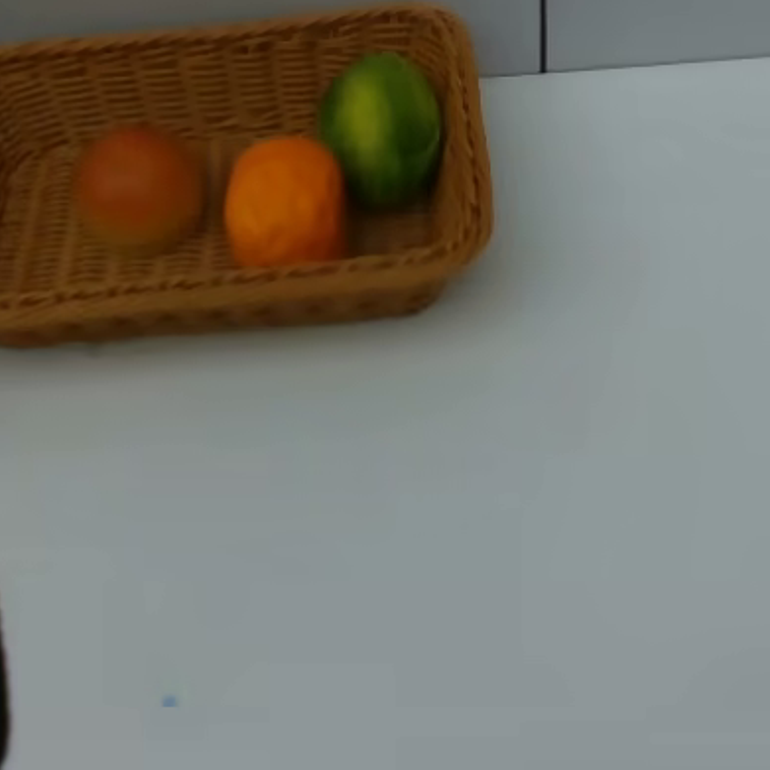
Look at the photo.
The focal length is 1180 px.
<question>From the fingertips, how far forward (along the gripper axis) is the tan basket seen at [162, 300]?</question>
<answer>39 centimetres.</answer>
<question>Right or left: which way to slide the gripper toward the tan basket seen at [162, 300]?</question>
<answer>Left.</answer>
